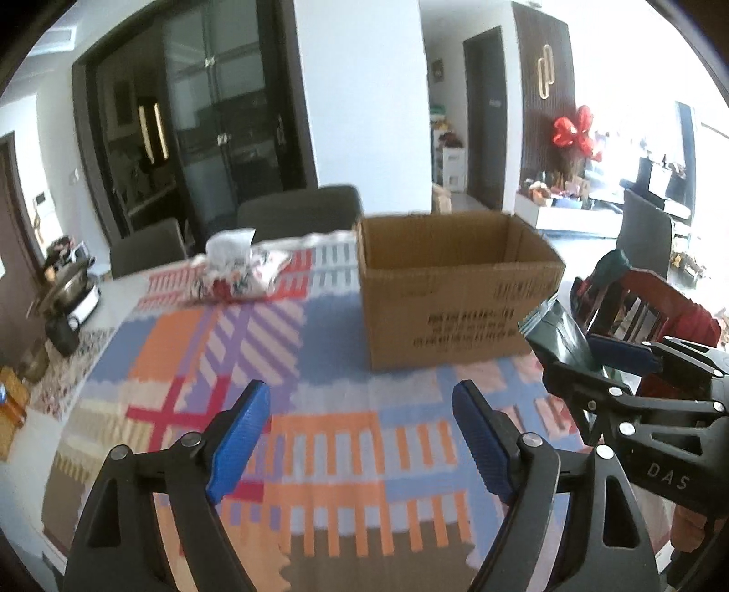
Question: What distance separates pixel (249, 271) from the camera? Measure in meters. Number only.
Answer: 0.476

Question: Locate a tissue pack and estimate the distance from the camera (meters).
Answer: (237, 269), 0.484 m

